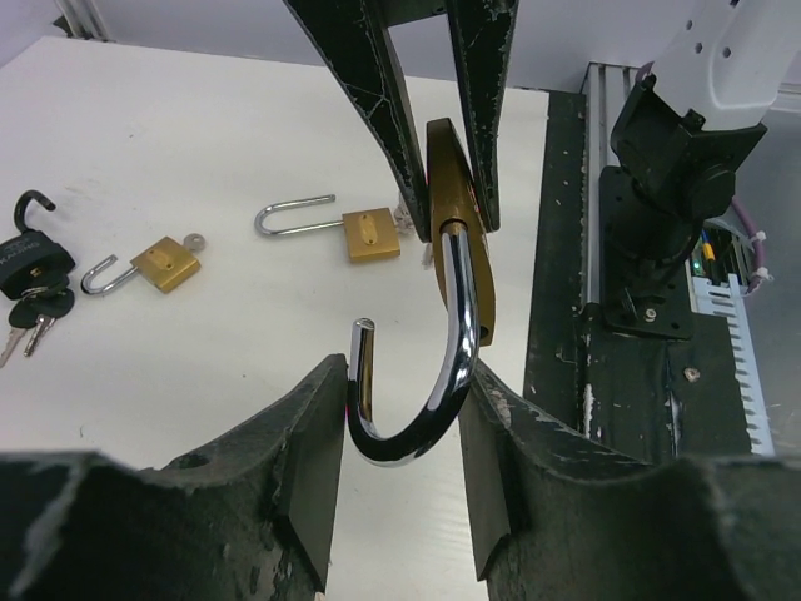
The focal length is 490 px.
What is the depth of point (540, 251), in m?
0.460
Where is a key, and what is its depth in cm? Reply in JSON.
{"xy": [23, 316], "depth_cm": 39.4}
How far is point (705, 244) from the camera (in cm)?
44.6
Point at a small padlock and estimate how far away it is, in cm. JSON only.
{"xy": [31, 257], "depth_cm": 40.4}
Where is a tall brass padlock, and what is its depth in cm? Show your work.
Position in the image: (168, 263)
Edges: (84, 292), (194, 255)
Span in the image = √((194 - 84)² + (292 - 255)²) = 116 px
Actual span ≈ 9.7 cm
Depth = focal length · actual span / span in the image = 490 · 9.7 / 116 = 41.0 cm
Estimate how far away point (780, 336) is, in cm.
38.6
